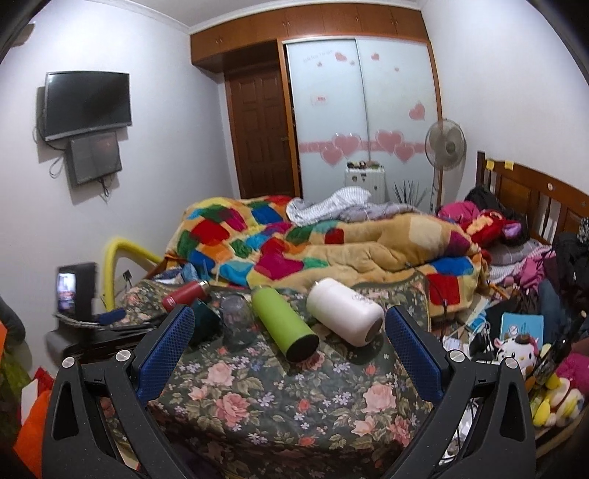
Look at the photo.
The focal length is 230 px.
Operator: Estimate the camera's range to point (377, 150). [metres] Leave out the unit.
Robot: 1.978
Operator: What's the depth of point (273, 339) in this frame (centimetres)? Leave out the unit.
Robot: 41.9
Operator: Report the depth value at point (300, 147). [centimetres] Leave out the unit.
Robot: 214.9
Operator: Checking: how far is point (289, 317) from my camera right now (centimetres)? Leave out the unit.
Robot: 38.9
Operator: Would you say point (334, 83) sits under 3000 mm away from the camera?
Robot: yes
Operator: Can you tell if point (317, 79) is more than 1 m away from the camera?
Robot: yes
